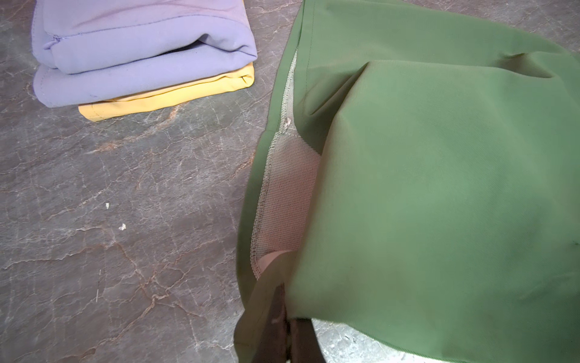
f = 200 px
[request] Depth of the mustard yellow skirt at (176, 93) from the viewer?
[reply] The camera is 0.230 meters from the mustard yellow skirt at (176, 93).
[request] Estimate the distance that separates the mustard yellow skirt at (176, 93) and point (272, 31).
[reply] Looks like 0.154 meters.
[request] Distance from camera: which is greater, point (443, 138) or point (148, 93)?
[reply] Point (148, 93) is further away.
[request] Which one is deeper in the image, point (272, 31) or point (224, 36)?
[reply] Farther: point (272, 31)
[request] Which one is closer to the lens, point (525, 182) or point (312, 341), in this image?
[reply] Closer: point (312, 341)
